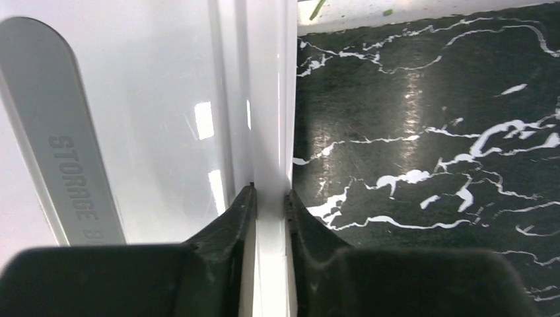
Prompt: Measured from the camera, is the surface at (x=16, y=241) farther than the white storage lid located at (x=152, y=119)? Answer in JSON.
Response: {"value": true}

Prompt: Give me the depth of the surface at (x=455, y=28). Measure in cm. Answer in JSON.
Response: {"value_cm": 13}

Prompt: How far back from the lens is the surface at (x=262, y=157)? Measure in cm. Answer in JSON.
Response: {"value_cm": 13}

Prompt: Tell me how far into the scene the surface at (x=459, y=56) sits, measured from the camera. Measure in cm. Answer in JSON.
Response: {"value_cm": 13}

